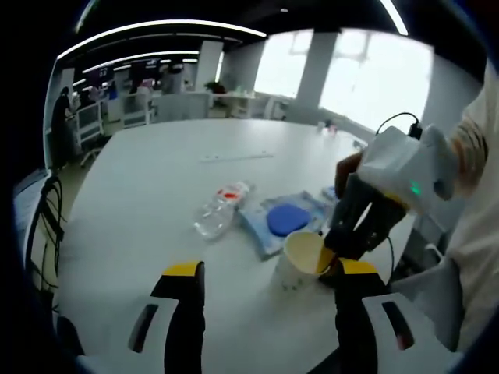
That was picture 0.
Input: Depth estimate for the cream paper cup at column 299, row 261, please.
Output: ~7.5 inches.
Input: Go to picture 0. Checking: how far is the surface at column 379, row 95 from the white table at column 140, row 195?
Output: ~108.4 inches.
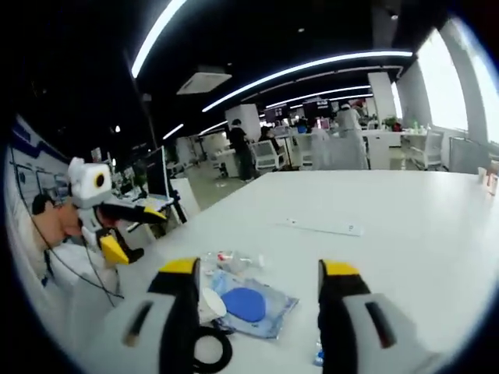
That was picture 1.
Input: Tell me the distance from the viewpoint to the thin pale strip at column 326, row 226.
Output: ~18.9 inches.
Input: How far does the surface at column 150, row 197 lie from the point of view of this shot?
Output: ~32.9 inches.
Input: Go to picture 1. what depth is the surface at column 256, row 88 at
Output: ~188.8 inches.
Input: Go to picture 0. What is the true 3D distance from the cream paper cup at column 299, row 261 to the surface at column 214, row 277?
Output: ~5.3 inches.
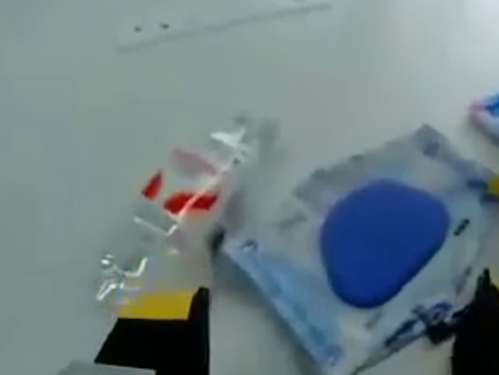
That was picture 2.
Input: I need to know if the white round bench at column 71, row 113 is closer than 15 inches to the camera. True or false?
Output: True.
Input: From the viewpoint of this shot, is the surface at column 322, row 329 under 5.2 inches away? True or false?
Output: False.
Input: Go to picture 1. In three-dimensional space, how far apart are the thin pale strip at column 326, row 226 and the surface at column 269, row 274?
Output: ~9.5 inches.
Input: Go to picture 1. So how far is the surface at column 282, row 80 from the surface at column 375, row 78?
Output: ~121.4 inches.
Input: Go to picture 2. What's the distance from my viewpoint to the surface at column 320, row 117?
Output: ~12.1 inches.
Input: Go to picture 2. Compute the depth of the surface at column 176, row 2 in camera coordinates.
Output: ~16.6 inches.
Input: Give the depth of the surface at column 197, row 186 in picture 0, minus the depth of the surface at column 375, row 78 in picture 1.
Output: -107.6 inches.
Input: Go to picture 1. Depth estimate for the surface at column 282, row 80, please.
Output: ~171.4 inches.
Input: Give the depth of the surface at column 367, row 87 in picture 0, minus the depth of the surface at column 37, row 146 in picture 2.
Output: 58.5 inches.
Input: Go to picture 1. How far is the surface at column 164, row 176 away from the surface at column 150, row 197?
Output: ~13.2 inches.
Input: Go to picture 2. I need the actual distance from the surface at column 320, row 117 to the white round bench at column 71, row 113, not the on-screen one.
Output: ~9.3 inches.
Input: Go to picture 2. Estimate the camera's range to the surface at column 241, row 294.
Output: ~8.5 inches.
